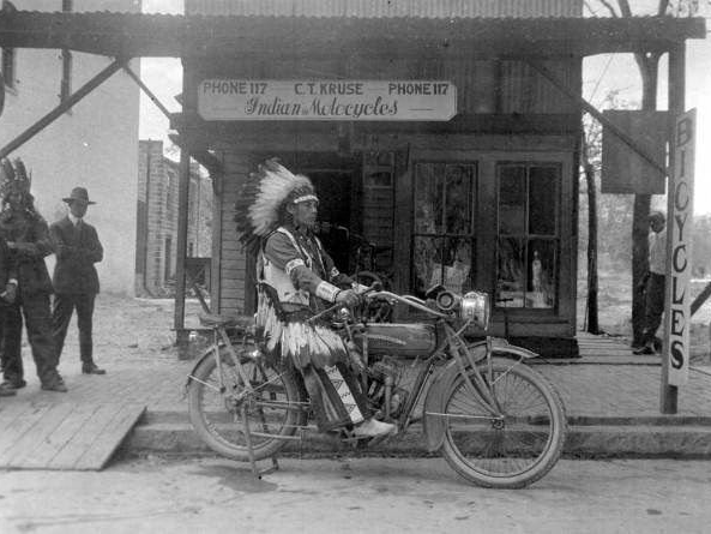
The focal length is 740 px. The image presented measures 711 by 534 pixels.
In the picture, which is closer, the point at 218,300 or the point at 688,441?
the point at 688,441

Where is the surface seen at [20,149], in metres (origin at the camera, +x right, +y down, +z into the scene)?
(-7.37, -2.59, 16.31)

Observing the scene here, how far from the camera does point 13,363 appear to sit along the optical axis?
21.5 ft

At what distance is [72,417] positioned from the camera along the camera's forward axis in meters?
5.48

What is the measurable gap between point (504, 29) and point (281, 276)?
3.05 m

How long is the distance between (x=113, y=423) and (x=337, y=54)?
13.7 feet

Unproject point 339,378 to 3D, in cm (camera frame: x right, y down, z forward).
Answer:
(-10, 70, 464)

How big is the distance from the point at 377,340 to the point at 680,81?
11.5 feet

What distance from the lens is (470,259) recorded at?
9282 millimetres

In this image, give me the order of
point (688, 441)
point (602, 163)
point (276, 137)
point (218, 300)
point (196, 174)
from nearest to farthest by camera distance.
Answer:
point (688, 441) → point (602, 163) → point (276, 137) → point (218, 300) → point (196, 174)

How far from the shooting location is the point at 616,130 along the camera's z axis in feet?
20.4

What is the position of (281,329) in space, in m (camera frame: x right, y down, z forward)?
(-0.48, 0.40, 4.75)

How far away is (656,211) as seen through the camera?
32.5 ft

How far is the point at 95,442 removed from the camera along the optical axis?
5.06m

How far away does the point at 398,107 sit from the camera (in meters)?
6.84

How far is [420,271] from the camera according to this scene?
9313mm

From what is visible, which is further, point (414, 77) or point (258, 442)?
point (414, 77)

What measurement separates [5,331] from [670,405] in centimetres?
563

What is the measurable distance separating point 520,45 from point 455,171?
112 inches

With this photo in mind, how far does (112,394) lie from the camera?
6.42 metres

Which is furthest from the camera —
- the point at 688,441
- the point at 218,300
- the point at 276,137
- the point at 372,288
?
the point at 218,300

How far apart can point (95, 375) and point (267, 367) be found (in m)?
3.38
